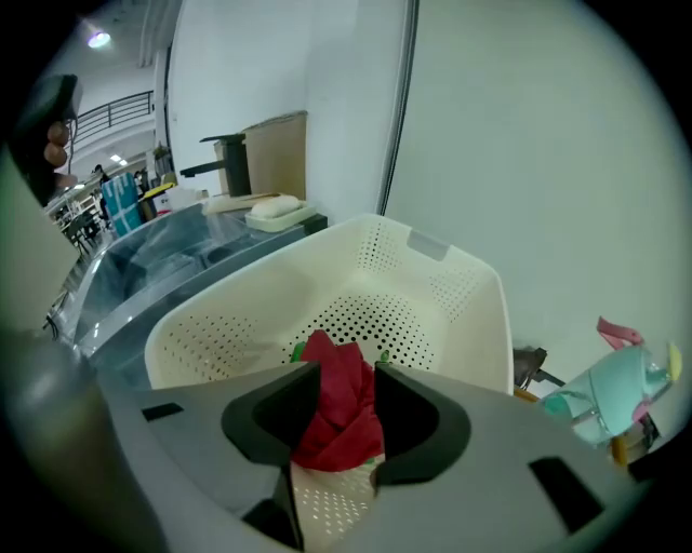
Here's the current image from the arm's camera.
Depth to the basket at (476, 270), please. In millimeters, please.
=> 230
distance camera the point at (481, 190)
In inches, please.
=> 11.7
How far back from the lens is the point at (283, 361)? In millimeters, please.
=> 217
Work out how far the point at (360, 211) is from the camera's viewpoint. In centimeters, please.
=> 40.5
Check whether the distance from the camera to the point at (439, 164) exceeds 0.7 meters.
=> No.
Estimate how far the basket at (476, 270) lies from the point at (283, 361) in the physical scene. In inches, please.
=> 13.3
